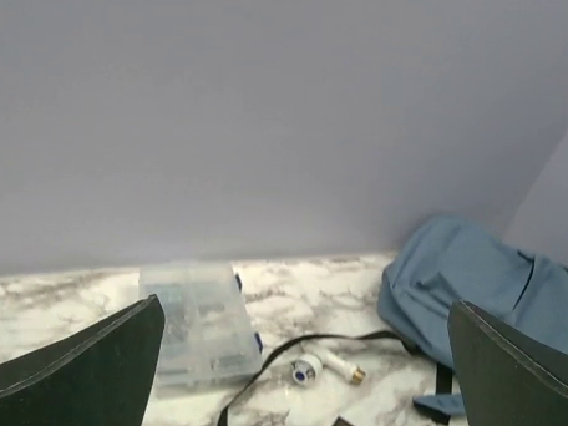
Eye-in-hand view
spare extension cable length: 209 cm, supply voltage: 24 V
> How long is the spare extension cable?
209 cm
> closer to camera: the spot at pixel (546, 248) or the spot at (510, 302)? Tell me briefly.
The spot at (510, 302) is closer to the camera.
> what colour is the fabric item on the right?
It's a muted blue.
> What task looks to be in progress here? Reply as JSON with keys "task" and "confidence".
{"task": "gripper held open over a marbled surface with a few items on it, specific task unclear", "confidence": "low"}
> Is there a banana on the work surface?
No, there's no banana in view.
